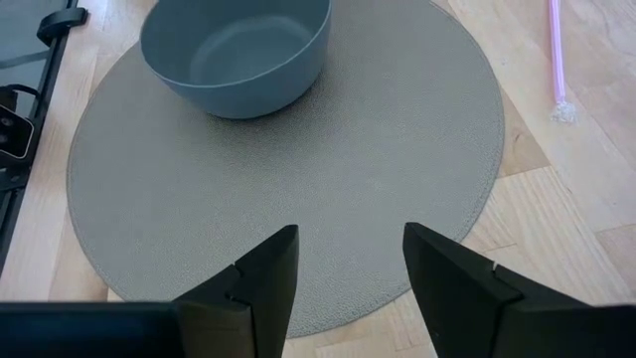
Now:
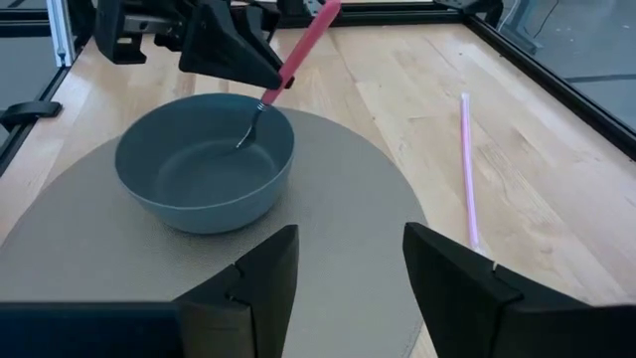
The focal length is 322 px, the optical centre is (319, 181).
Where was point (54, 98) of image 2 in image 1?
[79, 4]
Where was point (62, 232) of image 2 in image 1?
[115, 132]
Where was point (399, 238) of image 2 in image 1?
[463, 101]
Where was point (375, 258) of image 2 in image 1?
[433, 125]
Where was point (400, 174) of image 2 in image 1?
[463, 28]
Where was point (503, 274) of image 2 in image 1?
on the gripper
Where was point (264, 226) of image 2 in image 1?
[307, 104]
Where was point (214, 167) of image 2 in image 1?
[247, 50]
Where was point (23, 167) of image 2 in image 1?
[69, 77]
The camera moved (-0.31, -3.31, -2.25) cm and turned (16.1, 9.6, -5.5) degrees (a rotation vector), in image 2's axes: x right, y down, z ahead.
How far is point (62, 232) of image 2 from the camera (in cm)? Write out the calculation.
Same point in image 1: (115, 132)
Lens distortion: small
Corrected for the turn = (115, 132) rotated by (-16.1, -9.6, 5.5) degrees = (35, 198)
Disparity in y = 198 − 232 = -34 px
Pixels from centre = 198 − 181 = 17 px
Depth = (focal length × move down − pixels from centre × move ahead) ÷ disparity = (322 × (-3.31) − 17 × (-2.25)) ÷ (-34) = (-1065.82 − (-38.25)) ÷ (-34) = -1027.57 ÷ (-34) = 30.2 cm
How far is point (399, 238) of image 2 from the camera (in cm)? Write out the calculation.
Same point in image 1: (463, 101)
Lens distortion: small
Corrected for the turn = (463, 101) rotated by (-16.1, -9.6, 5.5) degrees = (402, 205)
Disparity in y = 205 − 238 = -33 px
Pixels from centre = 205 − 181 = 24 px
Depth = (focal length × move down − pixels from centre × move ahead) ÷ disparity = (322 × (-3.31) − 24 × (-2.25)) ÷ (-33) = (-1065.82 − (-54)) ÷ (-33) = -1011.82 ÷ (-33) = 30.7 cm
